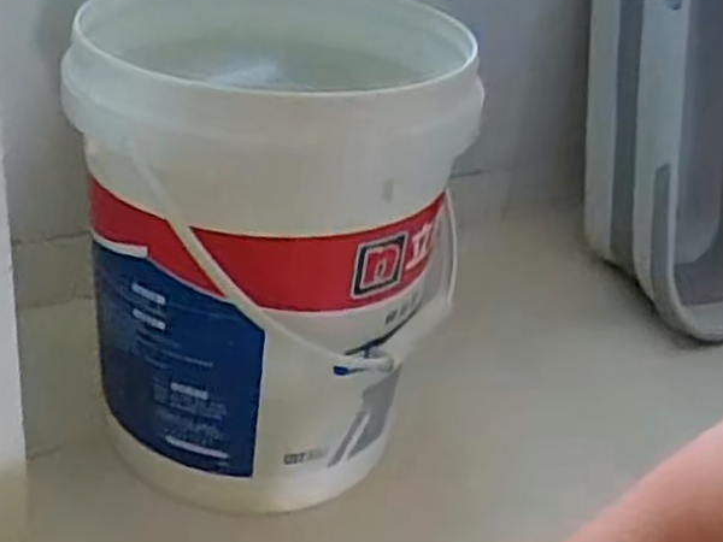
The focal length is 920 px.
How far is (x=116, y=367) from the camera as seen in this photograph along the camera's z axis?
703mm

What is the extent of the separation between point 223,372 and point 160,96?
0.214 m

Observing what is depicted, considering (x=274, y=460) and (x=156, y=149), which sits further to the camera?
(x=274, y=460)

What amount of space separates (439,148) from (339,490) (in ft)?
0.960

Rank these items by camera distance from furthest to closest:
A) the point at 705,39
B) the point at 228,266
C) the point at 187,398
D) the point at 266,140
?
the point at 705,39
the point at 187,398
the point at 228,266
the point at 266,140

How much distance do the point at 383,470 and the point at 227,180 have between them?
0.303 metres

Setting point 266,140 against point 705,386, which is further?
point 705,386

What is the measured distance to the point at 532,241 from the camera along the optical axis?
1.233 metres

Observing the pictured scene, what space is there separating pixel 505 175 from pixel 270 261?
66.4 cm

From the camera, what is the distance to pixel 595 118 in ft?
3.791

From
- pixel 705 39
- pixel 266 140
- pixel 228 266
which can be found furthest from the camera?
pixel 705 39

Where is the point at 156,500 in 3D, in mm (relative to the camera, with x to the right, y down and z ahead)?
(-165, 183, 733)

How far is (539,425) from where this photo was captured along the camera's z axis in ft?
3.377

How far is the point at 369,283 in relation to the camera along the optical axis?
653mm

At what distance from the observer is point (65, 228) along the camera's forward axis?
90.4 centimetres

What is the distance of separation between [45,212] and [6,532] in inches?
16.28

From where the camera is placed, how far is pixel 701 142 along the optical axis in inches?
42.15

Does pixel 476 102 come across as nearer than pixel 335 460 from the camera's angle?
Yes

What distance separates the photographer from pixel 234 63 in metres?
0.698

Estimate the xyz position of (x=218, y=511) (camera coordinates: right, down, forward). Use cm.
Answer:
(-11.5, 19.1, 73.7)

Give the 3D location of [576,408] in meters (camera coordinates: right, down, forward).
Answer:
(0.229, 0.148, 1.038)

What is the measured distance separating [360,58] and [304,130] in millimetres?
269

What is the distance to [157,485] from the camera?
729mm
